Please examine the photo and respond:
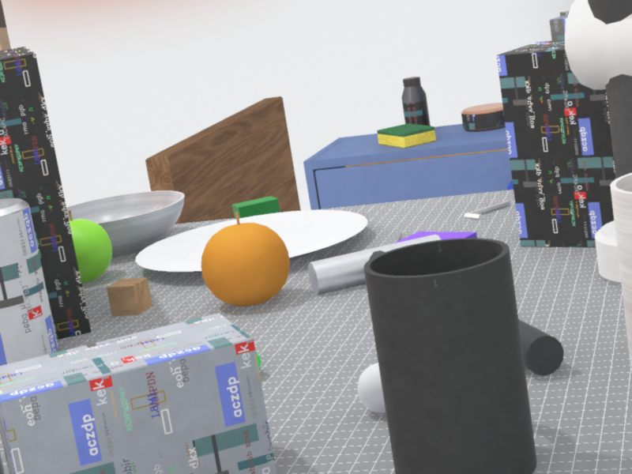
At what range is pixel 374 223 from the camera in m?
1.323

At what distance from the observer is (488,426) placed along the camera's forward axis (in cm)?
65.5

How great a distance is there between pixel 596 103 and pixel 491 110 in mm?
1181

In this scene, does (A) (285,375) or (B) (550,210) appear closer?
(A) (285,375)

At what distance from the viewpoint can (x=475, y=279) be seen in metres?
0.641

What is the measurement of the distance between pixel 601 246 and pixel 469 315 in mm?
370

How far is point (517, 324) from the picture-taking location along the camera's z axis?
66.8 centimetres

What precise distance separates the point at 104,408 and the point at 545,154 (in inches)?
20.92

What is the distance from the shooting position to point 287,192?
3.700 meters

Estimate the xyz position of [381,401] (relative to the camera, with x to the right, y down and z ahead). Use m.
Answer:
(0.038, 0.095, 0.782)

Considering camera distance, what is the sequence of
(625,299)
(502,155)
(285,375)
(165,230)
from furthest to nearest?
(502,155), (165,230), (285,375), (625,299)

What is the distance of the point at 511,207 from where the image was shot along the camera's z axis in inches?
51.12

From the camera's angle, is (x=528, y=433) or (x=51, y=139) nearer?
(x=528, y=433)

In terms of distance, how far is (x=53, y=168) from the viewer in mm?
1055

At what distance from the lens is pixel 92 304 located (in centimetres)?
117.9

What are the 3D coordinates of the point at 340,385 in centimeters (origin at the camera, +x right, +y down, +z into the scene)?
(1.6, 9.5, 85.7)

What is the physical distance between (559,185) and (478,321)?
0.480 meters
